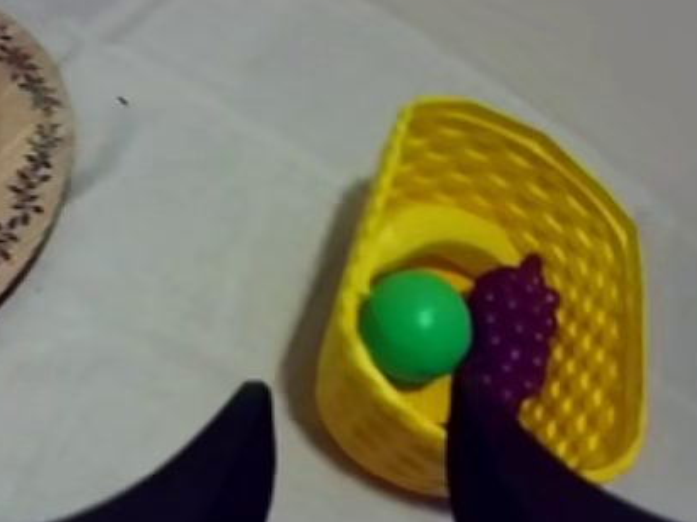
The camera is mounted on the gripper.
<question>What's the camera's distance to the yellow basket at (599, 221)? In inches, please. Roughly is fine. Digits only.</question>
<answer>16</answer>
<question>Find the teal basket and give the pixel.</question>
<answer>Not in this picture.</answer>
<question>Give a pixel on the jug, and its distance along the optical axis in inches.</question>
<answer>No jug visible.</answer>
